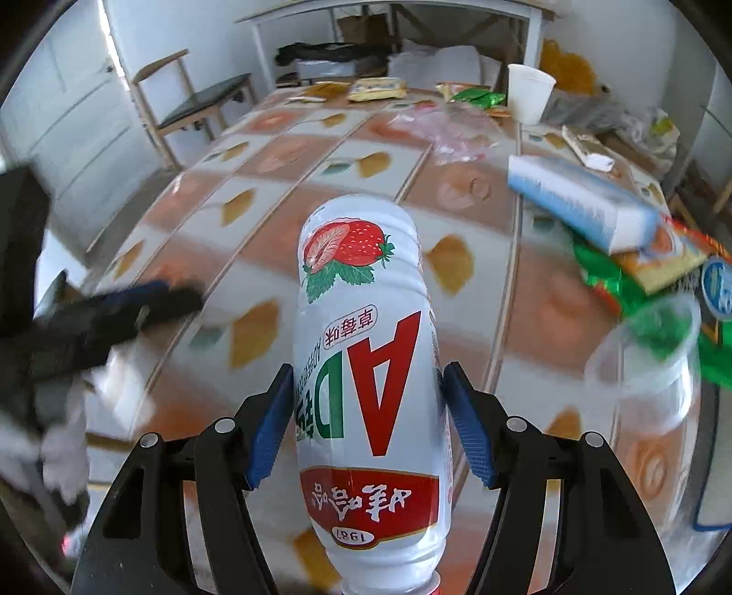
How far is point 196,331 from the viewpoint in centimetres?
16.7

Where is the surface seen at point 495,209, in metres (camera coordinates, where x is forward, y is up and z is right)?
(0.212, 0.077, 0.101)

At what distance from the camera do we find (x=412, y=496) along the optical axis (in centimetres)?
7.2

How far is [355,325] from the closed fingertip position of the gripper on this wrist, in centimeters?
4.5

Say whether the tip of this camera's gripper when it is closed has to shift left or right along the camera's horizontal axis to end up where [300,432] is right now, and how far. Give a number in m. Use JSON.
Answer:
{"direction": "left", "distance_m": 0.029}

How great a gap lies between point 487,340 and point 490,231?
0.091m

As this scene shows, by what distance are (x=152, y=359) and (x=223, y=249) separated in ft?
0.350

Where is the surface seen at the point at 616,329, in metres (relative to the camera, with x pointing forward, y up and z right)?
(0.151, -0.021, 0.178)

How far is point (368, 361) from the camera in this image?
89mm

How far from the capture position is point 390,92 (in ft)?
1.107

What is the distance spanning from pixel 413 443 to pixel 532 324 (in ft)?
0.398

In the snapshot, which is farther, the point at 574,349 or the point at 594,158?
the point at 594,158

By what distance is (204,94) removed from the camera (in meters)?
0.826

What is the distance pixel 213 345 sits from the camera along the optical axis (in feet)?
0.530

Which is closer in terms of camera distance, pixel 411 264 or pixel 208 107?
pixel 411 264

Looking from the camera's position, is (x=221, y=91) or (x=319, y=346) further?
(x=221, y=91)

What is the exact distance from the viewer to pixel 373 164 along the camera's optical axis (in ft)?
0.825

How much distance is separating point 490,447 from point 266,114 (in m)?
0.499

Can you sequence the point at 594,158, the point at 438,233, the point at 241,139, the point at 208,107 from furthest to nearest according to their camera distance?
the point at 208,107
the point at 241,139
the point at 594,158
the point at 438,233

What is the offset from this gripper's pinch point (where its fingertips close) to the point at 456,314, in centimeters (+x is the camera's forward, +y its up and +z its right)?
(3.7, 2.9, 4.8)

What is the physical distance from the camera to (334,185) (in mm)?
237

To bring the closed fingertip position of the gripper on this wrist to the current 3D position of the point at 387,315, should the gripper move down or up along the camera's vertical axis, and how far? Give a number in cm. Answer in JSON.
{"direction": "up", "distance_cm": 3.2}

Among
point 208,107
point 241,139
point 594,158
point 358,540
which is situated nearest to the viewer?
point 358,540

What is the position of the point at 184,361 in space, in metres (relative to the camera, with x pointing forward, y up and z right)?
(0.155, -0.040, -0.128)

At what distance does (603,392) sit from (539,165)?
0.586 feet

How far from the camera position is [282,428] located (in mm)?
91

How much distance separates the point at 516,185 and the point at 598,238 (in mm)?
104
